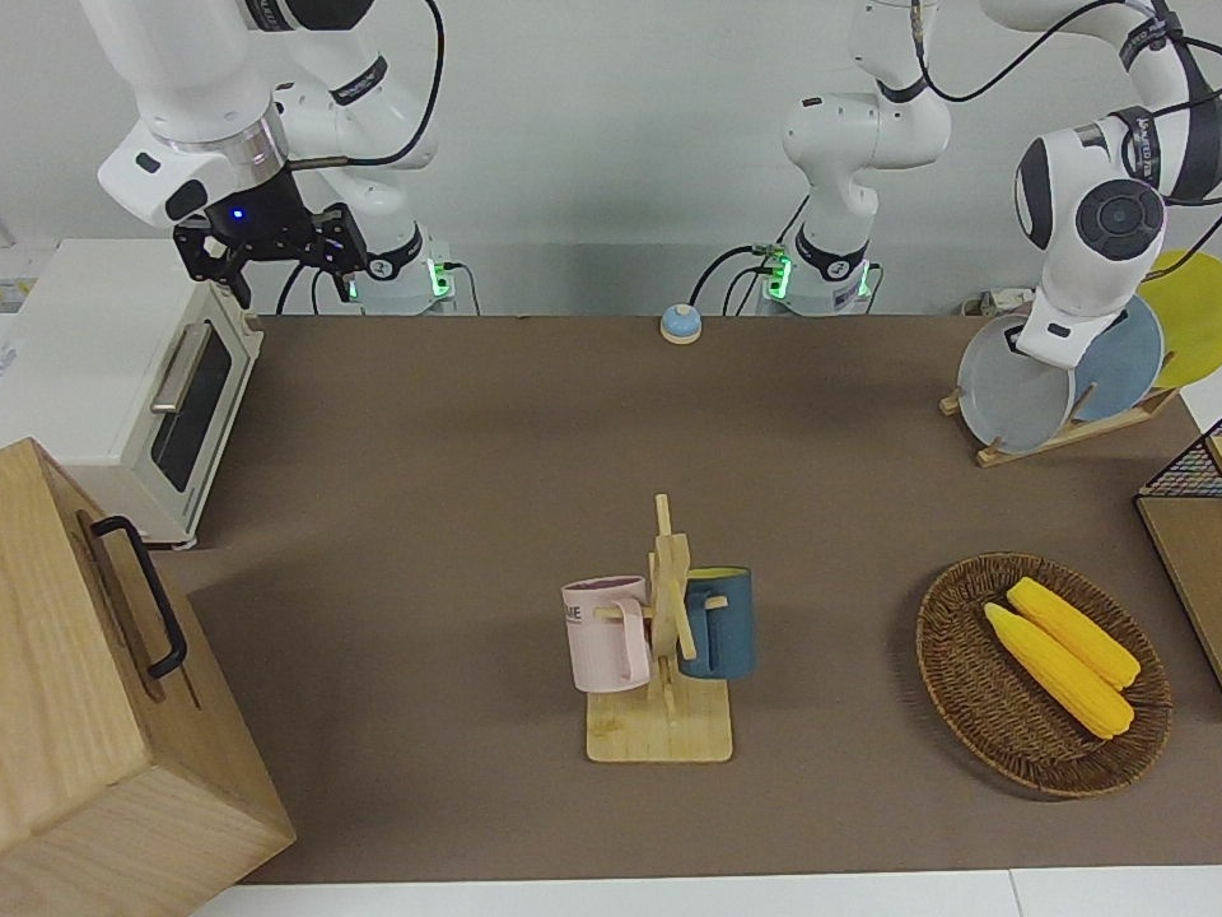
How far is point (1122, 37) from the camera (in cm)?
77.6
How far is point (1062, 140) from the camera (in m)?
0.755
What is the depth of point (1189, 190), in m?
0.737
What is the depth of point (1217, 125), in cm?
70.7
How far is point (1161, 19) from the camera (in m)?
0.743
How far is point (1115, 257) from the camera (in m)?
0.700
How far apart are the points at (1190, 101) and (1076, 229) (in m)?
0.170
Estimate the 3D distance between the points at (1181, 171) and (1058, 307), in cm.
15.6
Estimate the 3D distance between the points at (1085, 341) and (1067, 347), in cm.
1.7
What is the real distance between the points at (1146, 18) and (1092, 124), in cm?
10.9
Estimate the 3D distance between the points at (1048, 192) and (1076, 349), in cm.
17.1
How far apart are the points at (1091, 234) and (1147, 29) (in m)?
0.231
